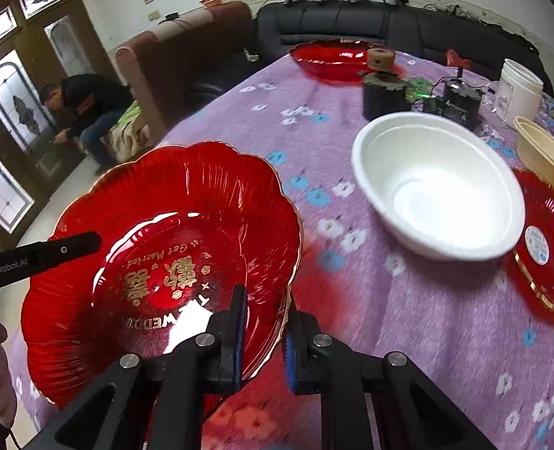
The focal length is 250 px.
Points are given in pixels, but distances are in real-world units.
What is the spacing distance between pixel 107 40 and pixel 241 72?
2377 mm

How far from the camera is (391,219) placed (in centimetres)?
13.2

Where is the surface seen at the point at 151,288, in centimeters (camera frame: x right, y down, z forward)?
(-8.9, 4.6, 15.7)

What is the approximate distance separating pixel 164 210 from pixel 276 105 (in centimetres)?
23.5

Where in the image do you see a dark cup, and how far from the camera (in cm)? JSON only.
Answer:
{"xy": [385, 99], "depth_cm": 24.7}

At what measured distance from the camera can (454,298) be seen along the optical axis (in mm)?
142

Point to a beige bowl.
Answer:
[548,155]

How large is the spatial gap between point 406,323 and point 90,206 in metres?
0.265

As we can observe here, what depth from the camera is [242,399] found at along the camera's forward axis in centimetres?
13.0

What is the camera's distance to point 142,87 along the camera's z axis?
37.83 inches

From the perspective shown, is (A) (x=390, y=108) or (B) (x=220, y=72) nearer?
(A) (x=390, y=108)

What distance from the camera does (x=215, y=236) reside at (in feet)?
0.583

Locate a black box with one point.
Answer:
(459, 101)

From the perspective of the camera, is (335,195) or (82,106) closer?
(335,195)

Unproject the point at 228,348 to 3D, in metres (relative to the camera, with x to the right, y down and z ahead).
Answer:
(-0.015, 0.041, 0.073)

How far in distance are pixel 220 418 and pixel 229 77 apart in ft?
4.504

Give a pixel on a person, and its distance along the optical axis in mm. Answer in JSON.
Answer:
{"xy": [89, 111], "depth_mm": 1276}

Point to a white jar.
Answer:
[520, 87]

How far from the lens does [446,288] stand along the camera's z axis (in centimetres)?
14.9

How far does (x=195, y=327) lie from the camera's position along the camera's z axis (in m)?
0.139

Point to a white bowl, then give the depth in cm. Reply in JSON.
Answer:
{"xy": [439, 191], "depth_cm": 19.4}

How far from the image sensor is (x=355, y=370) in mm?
62

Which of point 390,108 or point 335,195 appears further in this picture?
point 390,108
